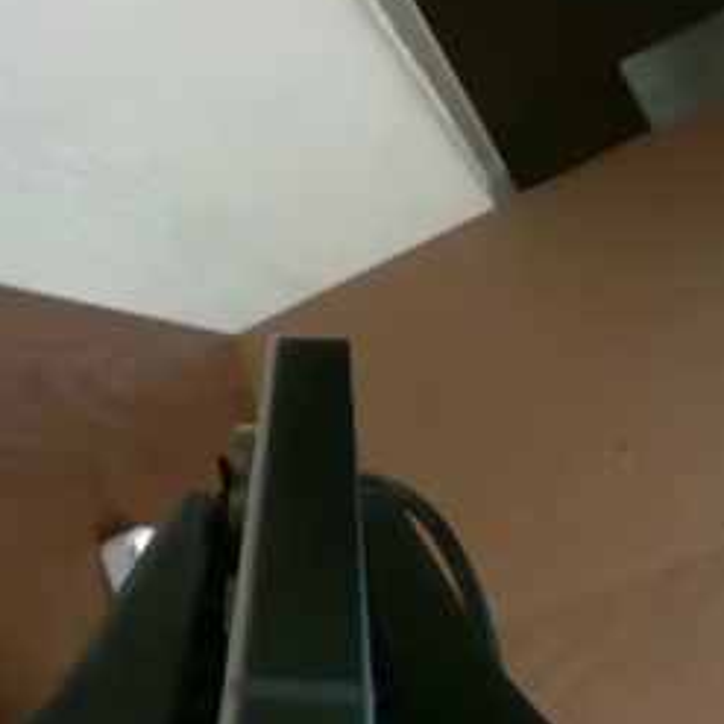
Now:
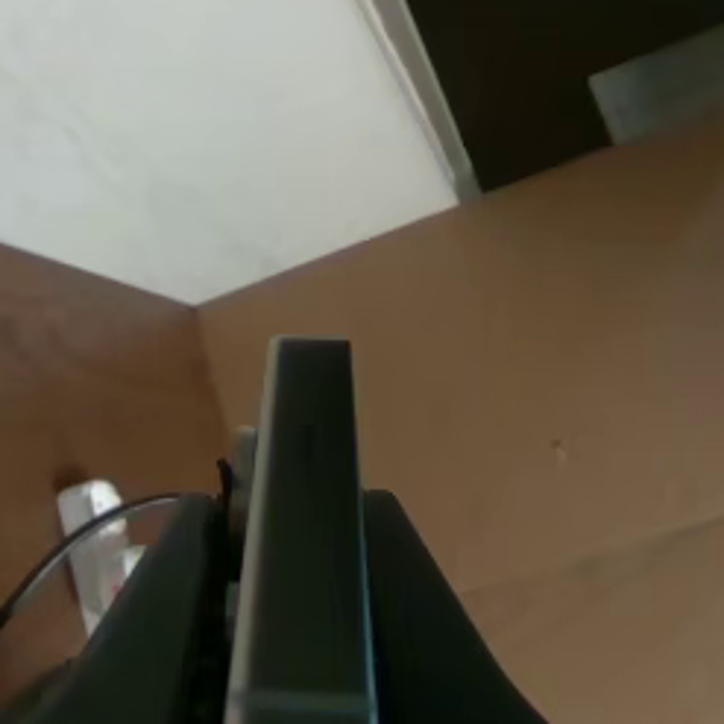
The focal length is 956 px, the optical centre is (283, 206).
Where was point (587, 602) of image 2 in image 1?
[669, 613]
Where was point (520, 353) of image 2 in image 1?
[573, 356]
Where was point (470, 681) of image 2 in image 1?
on the gripper
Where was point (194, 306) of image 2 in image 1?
[234, 335]
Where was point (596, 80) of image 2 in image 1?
[627, 65]
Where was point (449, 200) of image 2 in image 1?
[485, 203]
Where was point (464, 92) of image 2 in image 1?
[488, 90]
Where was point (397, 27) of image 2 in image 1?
[407, 30]
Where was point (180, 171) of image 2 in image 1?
[198, 200]
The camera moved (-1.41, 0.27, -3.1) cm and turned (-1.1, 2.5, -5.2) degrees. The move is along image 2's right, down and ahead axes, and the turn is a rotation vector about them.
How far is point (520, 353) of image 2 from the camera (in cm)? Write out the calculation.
Same point in image 1: (573, 356)
Lens distortion: small
With the camera's turn undone = (573, 356) rotated by (1.1, -2.5, 5.2) degrees = (514, 359)
Shift in x = 514 - 520 = -6 px, too small to triangulate
Estimated depth: about 106.1 cm
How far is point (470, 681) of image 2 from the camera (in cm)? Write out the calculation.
Same point in image 1: it moves with the camera, so can't triangulate
Estimated depth: about 5.9 cm
